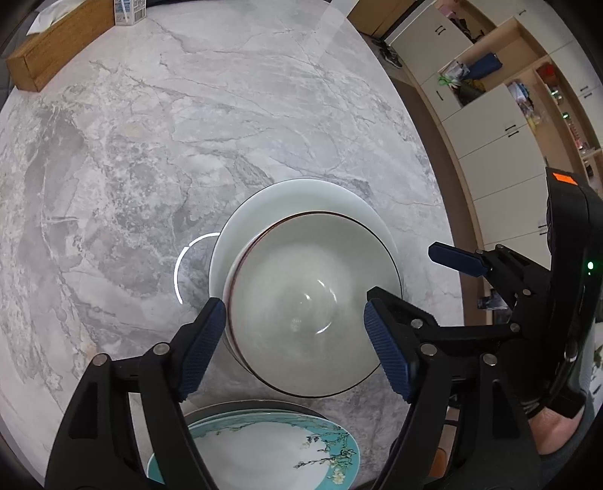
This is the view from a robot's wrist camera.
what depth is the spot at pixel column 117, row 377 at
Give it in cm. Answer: 6 cm from the camera.
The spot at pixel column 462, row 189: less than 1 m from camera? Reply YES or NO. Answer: NO
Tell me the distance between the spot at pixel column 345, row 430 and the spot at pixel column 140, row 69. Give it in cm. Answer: I'd say 50 cm.
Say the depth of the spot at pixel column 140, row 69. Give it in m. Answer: Roughly 0.21 m.
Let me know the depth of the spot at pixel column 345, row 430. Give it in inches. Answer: It's 7 in away.
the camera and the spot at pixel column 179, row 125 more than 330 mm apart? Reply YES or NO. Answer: NO
